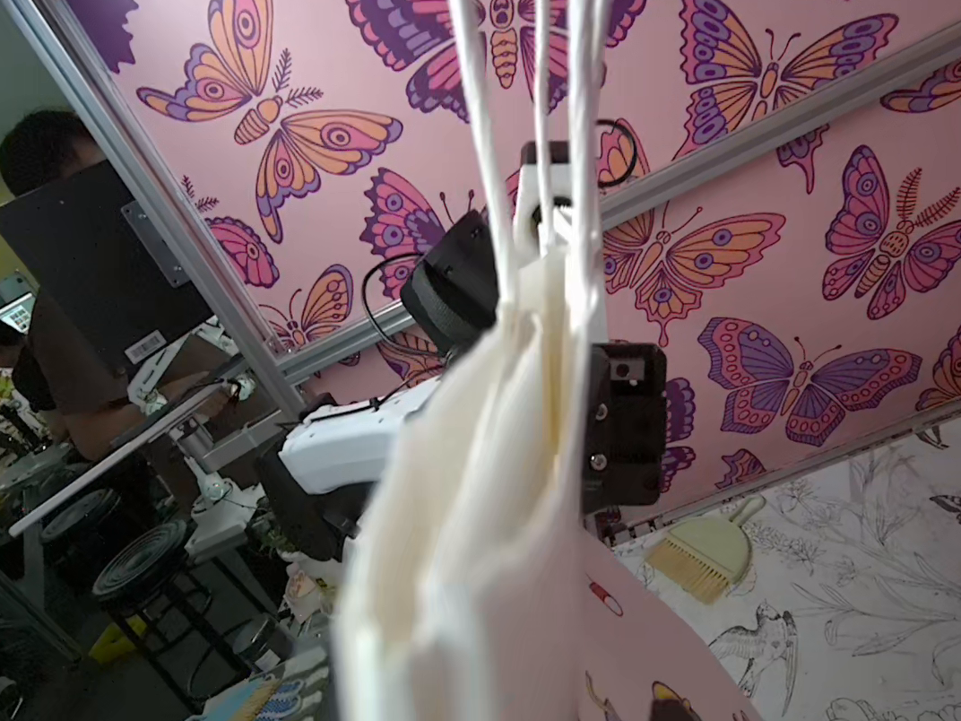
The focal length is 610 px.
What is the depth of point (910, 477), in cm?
69.7
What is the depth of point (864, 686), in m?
0.548
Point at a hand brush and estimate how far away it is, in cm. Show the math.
Position in the image: (698, 555)
Opposite edges: (679, 584), (753, 497)
Apparent size = √((753 - 679)² + (584 - 497)²) = 114 px
Actual size ≈ 14.7 cm
Distance from the camera = focal length · actual size / apparent size = 610 · 14.7 / 114 = 78.7 cm
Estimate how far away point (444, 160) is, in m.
0.692
